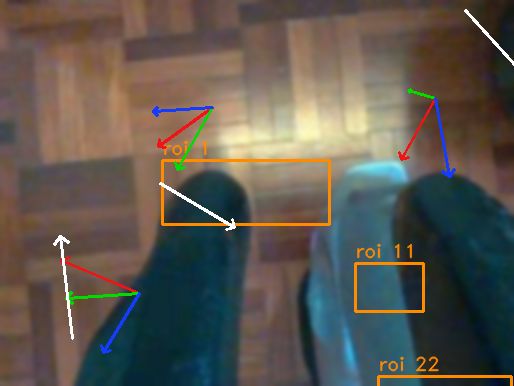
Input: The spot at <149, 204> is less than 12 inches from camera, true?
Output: no
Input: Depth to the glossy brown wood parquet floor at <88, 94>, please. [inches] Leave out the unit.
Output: 22.3
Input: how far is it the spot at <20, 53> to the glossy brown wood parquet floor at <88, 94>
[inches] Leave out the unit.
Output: 3.2
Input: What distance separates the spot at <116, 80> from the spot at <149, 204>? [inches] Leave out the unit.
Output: 5.2
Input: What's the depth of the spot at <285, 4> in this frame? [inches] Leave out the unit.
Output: 21.7
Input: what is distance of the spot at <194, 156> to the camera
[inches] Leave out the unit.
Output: 22.1
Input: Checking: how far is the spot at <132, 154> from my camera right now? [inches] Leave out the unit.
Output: 22.3
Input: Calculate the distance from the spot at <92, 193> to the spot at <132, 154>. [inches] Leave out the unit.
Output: 2.2
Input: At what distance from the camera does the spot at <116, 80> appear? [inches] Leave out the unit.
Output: 22.2
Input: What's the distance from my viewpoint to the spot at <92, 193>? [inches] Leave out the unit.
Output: 22.4
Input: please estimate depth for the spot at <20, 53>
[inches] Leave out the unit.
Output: 22.4
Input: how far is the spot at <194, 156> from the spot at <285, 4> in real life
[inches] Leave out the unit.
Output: 7.1
